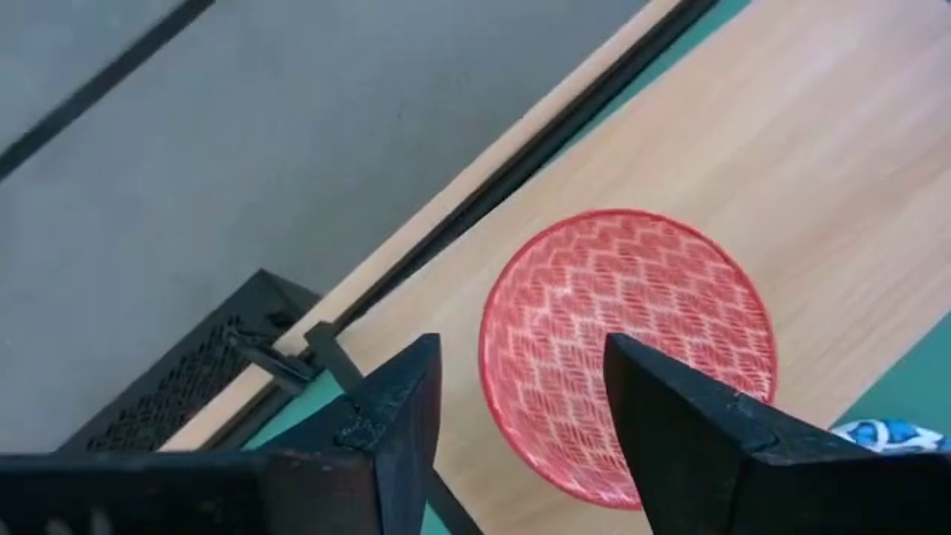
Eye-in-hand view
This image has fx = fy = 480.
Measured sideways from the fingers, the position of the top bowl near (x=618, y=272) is 1.6 inches right.
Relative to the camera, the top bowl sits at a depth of 7.0 inches.
